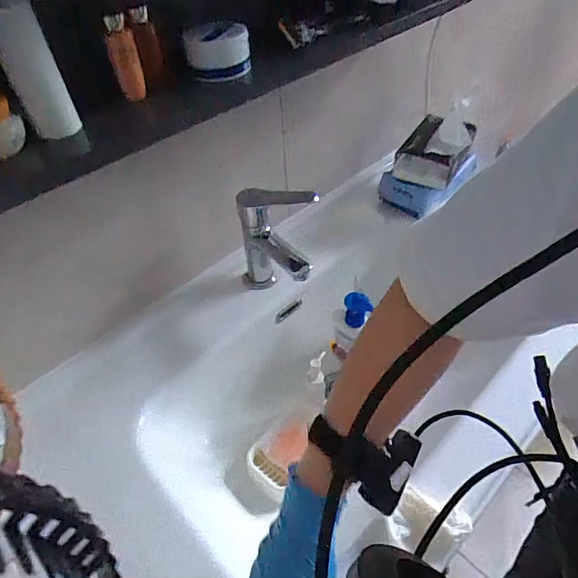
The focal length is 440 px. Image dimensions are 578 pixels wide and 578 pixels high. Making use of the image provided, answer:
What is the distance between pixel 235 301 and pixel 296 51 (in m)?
0.36

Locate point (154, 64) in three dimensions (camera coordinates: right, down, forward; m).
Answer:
(-0.138, -0.229, 0.454)

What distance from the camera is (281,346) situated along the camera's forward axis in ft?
2.43

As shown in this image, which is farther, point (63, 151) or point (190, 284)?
point (190, 284)

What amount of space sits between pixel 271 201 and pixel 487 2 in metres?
0.58

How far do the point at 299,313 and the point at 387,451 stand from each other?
37.3cm

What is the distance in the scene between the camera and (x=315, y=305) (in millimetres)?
757

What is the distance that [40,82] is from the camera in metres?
0.38

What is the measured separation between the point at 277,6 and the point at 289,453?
0.59m

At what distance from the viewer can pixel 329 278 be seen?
0.78 m

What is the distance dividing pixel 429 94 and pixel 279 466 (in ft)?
2.56

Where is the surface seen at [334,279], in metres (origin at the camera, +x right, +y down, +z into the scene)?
(0.079, -0.016, 0.775)

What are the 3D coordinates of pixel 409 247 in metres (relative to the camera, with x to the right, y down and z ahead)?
(0.215, -0.075, 0.794)

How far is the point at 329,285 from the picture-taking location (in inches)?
30.59

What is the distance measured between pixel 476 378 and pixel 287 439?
332 mm

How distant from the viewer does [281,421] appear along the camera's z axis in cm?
68.2

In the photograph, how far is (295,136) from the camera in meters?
0.79

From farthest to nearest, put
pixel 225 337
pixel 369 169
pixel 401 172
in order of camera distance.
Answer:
pixel 369 169 > pixel 401 172 > pixel 225 337

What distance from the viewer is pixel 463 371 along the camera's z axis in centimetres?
37.5

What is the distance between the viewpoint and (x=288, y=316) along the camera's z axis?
73.3 cm

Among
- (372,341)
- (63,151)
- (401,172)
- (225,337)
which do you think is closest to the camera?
(372,341)

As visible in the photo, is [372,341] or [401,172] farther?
[401,172]

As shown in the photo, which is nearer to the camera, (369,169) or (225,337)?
(225,337)
